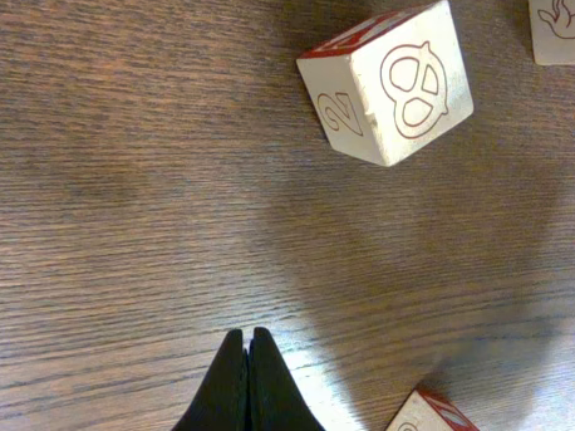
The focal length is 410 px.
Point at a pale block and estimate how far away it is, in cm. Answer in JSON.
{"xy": [383, 74], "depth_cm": 9.5}
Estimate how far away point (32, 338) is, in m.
0.12
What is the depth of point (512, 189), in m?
0.16
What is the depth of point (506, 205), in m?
0.16
